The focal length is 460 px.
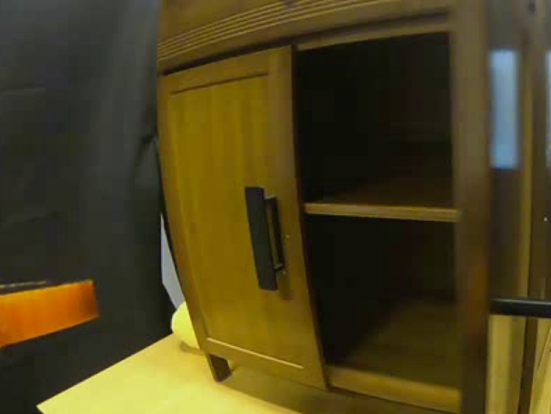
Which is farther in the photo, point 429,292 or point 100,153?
point 100,153

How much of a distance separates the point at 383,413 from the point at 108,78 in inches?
43.67

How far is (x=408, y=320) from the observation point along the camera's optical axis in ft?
2.331

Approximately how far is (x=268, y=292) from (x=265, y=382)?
0.896 feet

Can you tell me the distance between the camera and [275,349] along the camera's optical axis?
23.98 inches

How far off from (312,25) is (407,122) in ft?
1.104

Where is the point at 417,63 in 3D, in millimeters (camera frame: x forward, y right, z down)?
(697, 221, -282)

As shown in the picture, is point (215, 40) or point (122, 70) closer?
point (215, 40)

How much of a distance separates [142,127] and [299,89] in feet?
2.600

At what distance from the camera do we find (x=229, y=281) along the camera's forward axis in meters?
0.627

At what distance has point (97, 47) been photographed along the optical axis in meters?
1.107

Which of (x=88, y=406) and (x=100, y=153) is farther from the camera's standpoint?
(x=100, y=153)

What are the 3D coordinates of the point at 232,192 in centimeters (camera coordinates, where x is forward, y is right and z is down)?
(57.9, -5.7, -2.1)

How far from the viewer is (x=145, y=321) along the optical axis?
1.157 m

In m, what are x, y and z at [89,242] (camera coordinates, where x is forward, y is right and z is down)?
(1.082, -0.493, 0.086)

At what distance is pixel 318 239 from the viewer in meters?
0.557

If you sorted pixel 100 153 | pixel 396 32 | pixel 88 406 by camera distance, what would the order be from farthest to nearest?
pixel 100 153, pixel 88 406, pixel 396 32

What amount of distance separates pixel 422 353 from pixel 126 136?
951 millimetres

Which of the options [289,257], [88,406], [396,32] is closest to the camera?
[396,32]

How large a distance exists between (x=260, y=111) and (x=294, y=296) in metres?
0.258

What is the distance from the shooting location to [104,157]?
1.114 m

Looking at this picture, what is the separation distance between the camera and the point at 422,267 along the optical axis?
0.795m

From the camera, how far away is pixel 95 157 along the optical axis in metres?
1.099
